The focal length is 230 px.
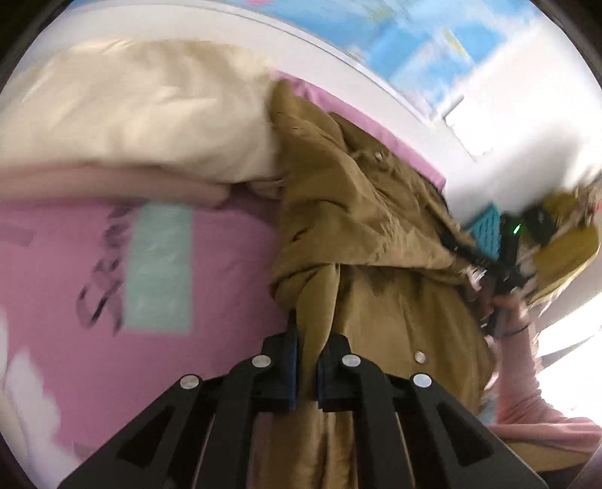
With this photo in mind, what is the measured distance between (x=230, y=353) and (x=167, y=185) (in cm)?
13.9

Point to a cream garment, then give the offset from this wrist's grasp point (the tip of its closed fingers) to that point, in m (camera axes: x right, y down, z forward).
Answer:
(143, 109), offset (-0.111, -0.144, -0.017)

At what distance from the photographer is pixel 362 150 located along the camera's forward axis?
0.999ft

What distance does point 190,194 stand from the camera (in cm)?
17.7

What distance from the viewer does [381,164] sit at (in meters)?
0.300

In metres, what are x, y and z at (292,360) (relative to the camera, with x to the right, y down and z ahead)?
(-0.002, 0.038, 0.082)

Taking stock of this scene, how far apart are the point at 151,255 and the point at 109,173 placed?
0.264ft

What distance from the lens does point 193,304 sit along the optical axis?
149 millimetres

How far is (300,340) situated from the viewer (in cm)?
10.0

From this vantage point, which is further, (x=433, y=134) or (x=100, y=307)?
(x=433, y=134)

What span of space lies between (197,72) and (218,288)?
0.195 meters

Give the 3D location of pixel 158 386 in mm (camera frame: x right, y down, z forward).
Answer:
(-87, 78, 110)

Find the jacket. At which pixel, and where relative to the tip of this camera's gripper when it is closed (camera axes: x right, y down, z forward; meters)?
[358, 210], offset (0.040, -0.068, 0.017)

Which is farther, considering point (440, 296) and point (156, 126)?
point (440, 296)

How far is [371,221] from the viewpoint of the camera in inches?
6.06

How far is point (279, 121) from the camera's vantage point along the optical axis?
0.591ft

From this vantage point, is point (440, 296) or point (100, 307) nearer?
point (100, 307)

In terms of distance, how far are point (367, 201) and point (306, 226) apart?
0.154ft

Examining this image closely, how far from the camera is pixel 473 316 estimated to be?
0.281 metres
